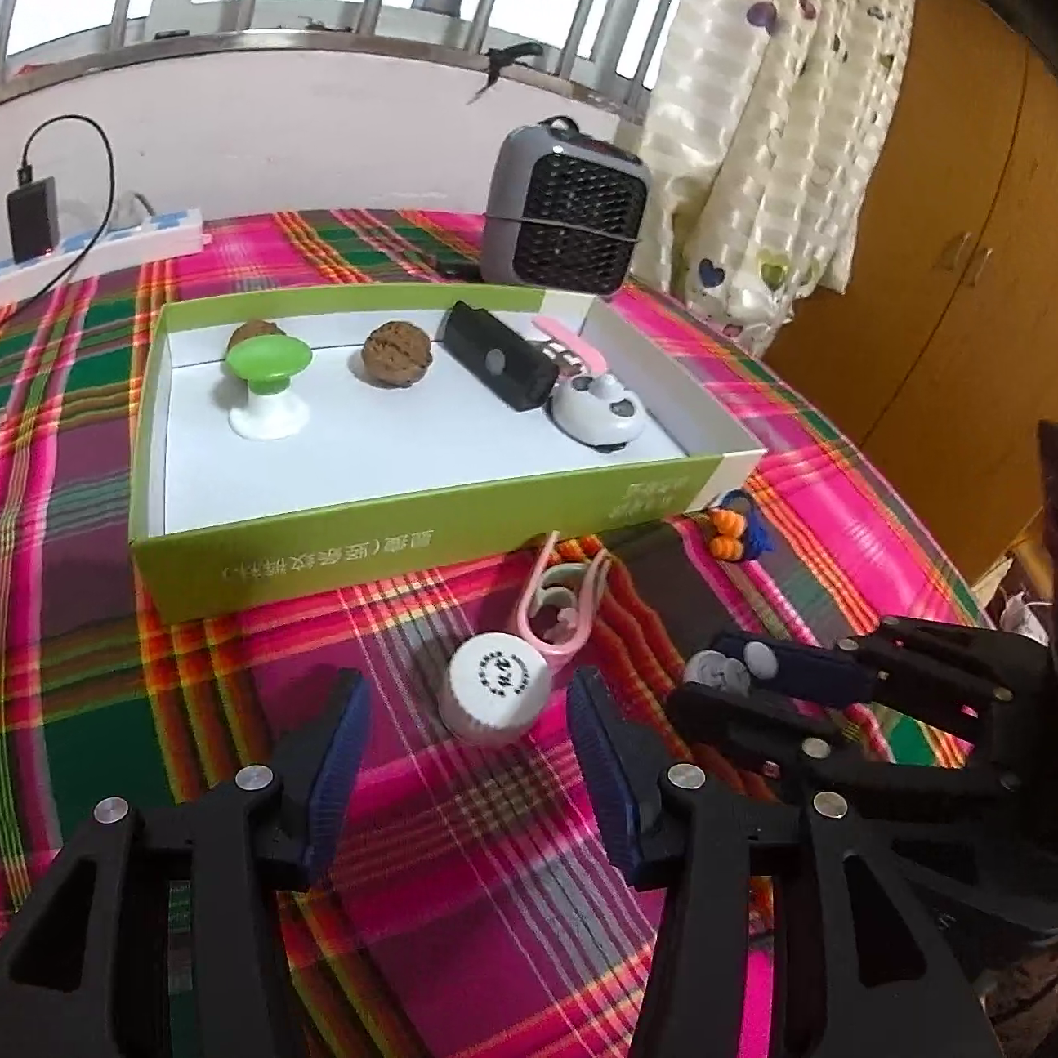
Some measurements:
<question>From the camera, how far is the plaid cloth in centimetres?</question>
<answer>10.1 centimeters</answer>
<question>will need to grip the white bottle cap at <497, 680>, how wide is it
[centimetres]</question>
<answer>2.5 centimeters</answer>
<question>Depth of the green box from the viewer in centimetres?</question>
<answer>17.4 centimeters</answer>
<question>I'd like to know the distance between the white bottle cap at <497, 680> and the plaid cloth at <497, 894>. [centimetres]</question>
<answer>5.5 centimeters</answer>
